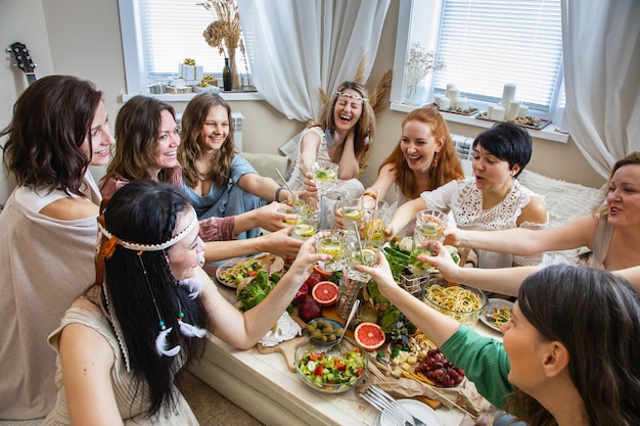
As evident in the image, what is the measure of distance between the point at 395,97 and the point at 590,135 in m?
1.66

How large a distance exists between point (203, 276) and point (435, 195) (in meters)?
1.41

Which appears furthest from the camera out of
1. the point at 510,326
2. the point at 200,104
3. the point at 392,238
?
the point at 200,104

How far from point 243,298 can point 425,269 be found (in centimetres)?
71

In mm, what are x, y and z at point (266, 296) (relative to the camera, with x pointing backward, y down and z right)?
(-1592, 310, -199)

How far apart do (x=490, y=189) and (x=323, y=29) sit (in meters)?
2.50

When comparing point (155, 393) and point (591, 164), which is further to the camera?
point (591, 164)

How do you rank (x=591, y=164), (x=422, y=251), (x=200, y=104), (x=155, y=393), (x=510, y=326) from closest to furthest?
1. (x=510, y=326)
2. (x=155, y=393)
3. (x=422, y=251)
4. (x=200, y=104)
5. (x=591, y=164)

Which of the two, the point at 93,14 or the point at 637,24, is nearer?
the point at 637,24

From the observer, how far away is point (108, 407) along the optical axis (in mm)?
1106

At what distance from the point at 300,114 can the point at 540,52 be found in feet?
6.98

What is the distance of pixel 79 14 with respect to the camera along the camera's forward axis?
128 inches

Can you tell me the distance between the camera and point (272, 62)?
153 inches

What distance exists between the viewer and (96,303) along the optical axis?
121cm

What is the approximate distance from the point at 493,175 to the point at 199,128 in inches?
63.4

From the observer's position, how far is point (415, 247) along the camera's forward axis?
164 cm

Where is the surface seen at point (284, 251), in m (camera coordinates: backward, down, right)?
(-1.80, 0.16, -0.15)

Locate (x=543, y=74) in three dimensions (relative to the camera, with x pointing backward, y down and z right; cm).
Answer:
(-346, -112, 180)

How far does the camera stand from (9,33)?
308cm

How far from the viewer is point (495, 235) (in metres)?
2.02

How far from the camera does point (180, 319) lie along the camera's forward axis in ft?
4.30

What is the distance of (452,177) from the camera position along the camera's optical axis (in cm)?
259

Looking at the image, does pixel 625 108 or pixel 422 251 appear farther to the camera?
pixel 625 108
